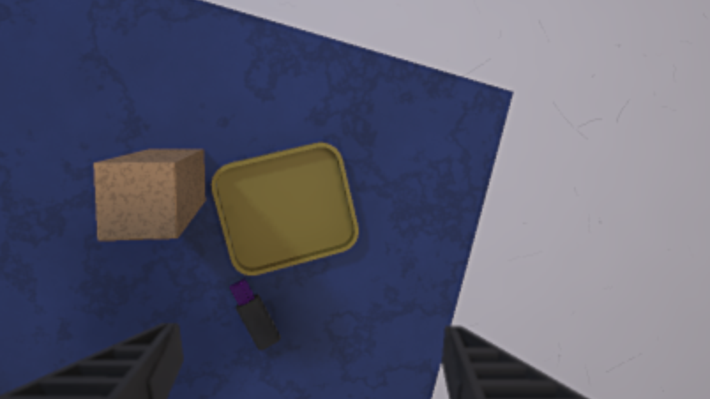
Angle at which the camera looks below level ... 77 deg
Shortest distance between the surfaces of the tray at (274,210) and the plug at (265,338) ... 5 millimeters
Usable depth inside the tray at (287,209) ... 11 millimeters
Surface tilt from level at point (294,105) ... 0 deg
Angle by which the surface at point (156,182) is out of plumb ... 90 deg
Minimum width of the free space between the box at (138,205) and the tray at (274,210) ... 6 millimeters
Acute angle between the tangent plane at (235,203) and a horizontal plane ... 0 deg
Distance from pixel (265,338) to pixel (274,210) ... 91 millimeters
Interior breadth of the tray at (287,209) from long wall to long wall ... 74 millimeters
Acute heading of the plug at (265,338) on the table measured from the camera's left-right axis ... 65 deg
